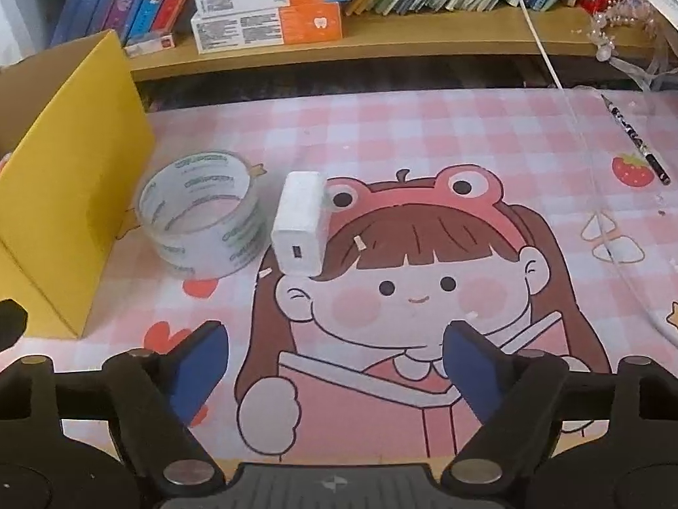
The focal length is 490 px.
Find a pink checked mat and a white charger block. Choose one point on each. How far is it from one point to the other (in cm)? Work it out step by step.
Pink checked mat: at (479, 144), depth ~ 38.4 cm
White charger block: at (297, 223), depth ~ 28.6 cm
Gap across the image ~ 15.4 cm
Depth gap = 38.4 - 28.6 = 9.8 cm
Straight-line distance = sqrt(gap across the image**2 + depth gap**2) = sqrt(15.4**2 + 9.8**2) = 18.3 cm
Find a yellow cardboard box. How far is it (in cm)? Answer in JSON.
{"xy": [40, 197], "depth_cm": 25.9}
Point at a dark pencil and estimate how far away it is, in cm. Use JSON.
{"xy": [637, 141], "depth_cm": 36.2}
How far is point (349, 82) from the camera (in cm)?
49.6
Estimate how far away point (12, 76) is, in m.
0.374
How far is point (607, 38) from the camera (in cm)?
40.2
